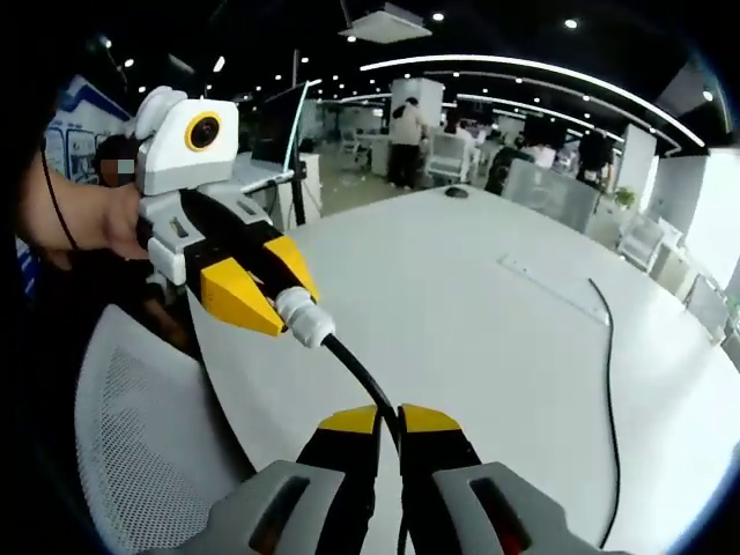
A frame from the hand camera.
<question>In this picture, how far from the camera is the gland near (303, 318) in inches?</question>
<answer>4.2 inches</answer>
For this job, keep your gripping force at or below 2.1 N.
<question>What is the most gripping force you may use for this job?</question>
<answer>2.1 N</answer>
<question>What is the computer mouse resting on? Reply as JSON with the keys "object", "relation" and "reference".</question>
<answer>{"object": "computer mouse", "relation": "on", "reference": "white table"}</answer>
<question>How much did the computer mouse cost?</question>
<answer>Can't tell from the photo.</answer>
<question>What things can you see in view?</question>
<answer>I can see two grippers with yellow tips, black cables, a white ribbed fitting, a white table, a computer mouse, office chairs and people in the background.</answer>
